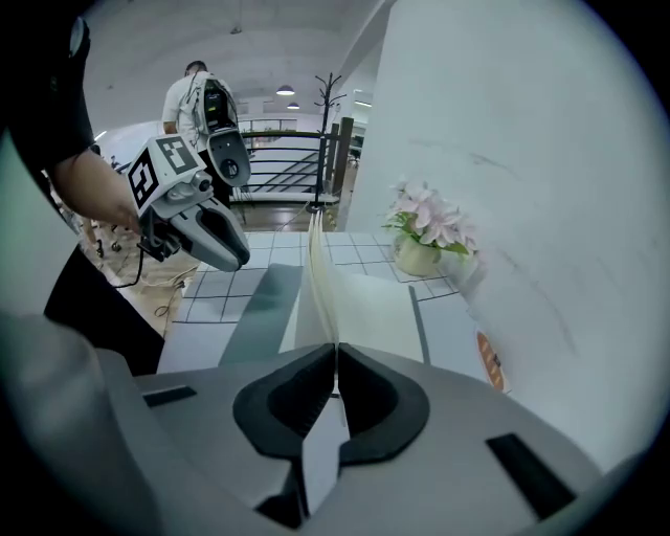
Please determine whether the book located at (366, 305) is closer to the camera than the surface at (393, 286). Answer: Yes
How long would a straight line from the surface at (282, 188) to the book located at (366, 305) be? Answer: 279.1 centimetres
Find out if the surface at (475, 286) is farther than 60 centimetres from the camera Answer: No
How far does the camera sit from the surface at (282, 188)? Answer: 247.2 centimetres
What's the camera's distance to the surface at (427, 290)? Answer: 32.6 centimetres
